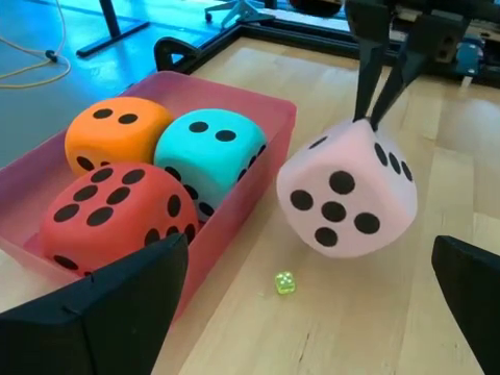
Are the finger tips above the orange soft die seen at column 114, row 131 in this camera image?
nope
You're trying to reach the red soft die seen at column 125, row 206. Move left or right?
left
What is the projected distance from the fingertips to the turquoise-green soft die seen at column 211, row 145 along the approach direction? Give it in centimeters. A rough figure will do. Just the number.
18
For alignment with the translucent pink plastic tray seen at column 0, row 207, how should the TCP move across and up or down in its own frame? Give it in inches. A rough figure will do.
left: 10, then down: 2
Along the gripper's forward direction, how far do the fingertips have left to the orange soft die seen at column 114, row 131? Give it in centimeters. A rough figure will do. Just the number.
18
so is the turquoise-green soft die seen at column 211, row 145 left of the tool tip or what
yep
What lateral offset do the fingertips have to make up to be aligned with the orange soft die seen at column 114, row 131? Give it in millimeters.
left: 146
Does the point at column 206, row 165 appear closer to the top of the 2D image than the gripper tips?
yep
